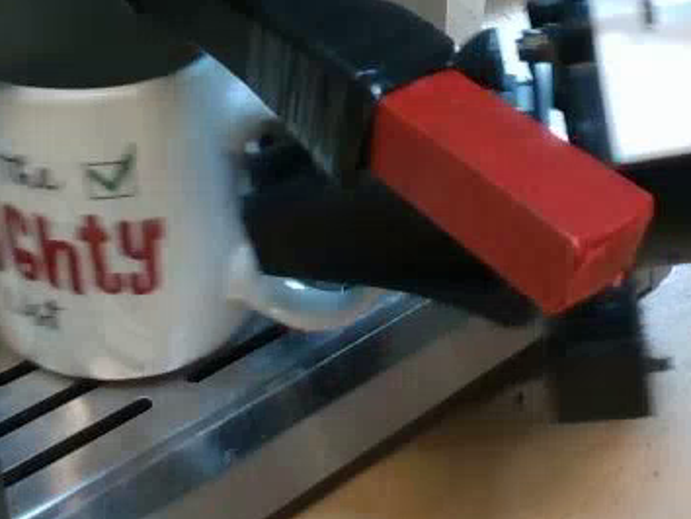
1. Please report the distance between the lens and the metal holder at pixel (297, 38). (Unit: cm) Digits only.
20.8
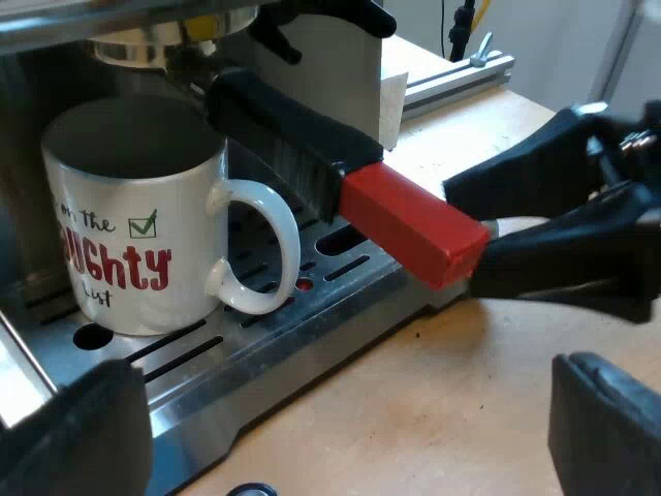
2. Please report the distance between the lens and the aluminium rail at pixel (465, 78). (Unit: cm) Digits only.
68.9
